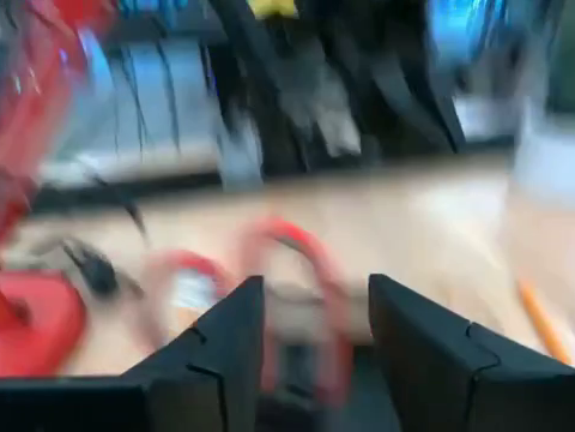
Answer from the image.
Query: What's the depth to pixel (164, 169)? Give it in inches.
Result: 21.1
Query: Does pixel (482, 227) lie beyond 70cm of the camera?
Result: No.
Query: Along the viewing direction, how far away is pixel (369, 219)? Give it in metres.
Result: 0.420
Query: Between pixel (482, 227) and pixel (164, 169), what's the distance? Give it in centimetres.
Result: 40.1
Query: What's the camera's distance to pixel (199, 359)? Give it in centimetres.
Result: 6.1
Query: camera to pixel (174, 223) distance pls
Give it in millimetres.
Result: 438
